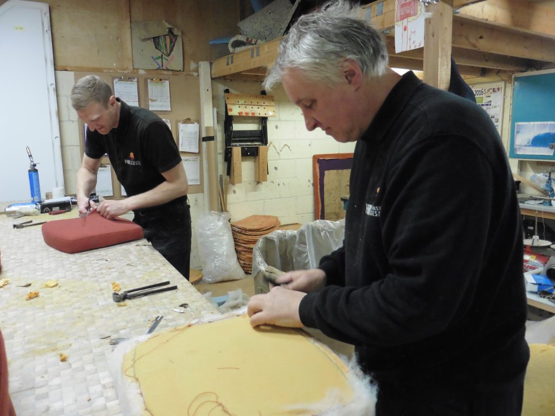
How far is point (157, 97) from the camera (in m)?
3.72
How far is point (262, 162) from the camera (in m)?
4.16
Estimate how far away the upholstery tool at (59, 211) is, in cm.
232.6
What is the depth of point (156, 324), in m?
1.01
